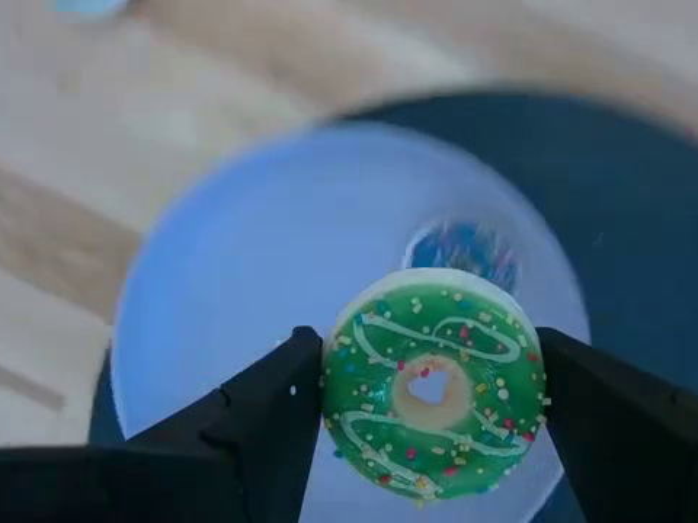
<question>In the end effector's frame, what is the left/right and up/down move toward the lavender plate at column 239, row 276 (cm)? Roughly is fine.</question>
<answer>left 7cm and down 2cm</answer>
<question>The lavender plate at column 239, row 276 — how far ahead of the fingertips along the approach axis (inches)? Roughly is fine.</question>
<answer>around 4in</answer>
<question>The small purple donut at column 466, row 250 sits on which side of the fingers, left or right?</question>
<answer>right</answer>
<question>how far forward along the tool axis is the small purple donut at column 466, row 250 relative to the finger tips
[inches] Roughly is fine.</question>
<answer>around 3in</answer>
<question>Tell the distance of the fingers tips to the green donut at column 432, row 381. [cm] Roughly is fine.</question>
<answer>around 2cm</answer>
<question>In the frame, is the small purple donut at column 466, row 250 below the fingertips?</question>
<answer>no</answer>
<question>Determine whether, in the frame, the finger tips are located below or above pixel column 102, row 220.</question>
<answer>below</answer>
